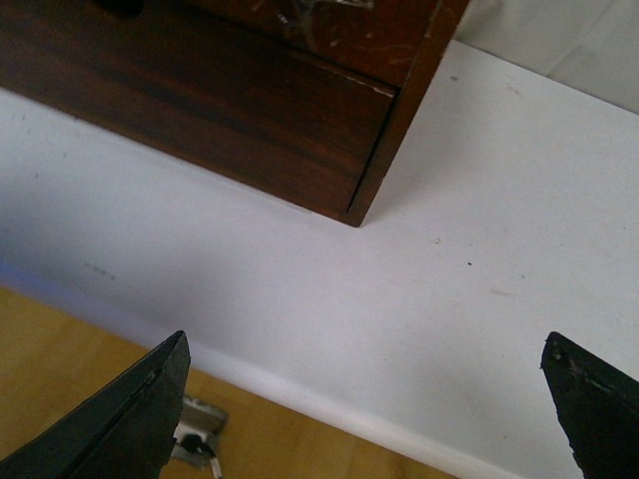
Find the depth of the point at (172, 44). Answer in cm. About 24 cm.
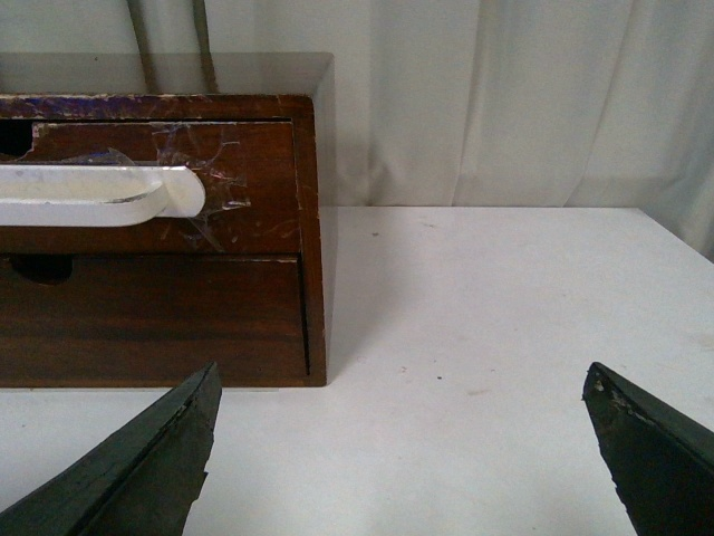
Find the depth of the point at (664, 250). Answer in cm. About 54 cm.
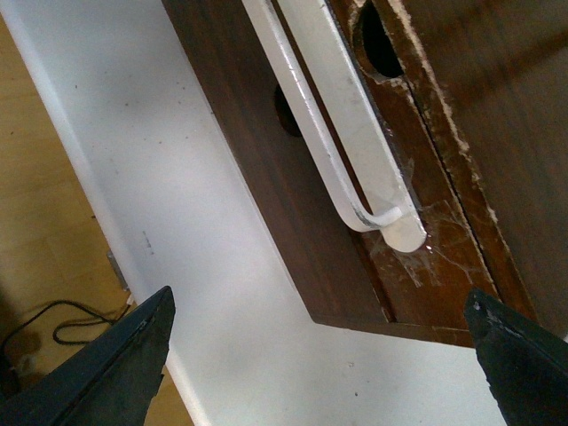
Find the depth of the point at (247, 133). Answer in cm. About 30 cm.
